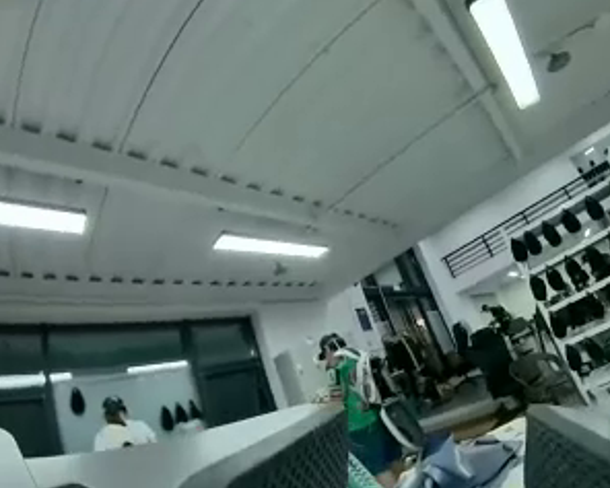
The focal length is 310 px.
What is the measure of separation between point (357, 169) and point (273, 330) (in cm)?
259.5

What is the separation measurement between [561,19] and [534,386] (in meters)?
3.265

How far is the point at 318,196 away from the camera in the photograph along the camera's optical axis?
3.168 metres

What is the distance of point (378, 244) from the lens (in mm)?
4285

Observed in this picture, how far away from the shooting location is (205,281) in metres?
4.129

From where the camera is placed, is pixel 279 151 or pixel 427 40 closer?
pixel 427 40

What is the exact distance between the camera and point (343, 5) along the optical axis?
5.046 feet

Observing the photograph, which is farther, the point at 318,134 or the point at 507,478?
the point at 318,134

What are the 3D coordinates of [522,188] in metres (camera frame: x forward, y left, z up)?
(4.403, -3.628, 1.029)

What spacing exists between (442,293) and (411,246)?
49.96 inches

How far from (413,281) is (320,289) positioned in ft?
5.012

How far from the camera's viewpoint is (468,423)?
119.89 inches

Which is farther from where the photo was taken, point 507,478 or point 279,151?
point 279,151

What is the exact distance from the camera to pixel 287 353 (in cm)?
396.6

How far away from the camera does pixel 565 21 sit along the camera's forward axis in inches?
59.97

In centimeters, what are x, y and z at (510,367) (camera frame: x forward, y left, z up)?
(238.1, -185.9, -122.0)

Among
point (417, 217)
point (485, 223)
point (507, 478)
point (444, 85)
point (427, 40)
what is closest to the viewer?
point (507, 478)

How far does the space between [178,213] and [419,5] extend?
8.014 ft

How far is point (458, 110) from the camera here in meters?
2.271

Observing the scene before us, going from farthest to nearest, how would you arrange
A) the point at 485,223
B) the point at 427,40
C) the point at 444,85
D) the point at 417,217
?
the point at 485,223 > the point at 417,217 > the point at 444,85 > the point at 427,40

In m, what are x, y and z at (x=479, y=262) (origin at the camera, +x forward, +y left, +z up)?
(4.455, -2.745, -0.300)

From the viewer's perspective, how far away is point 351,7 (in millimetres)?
1547

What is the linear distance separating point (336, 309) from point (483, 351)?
2.628 m
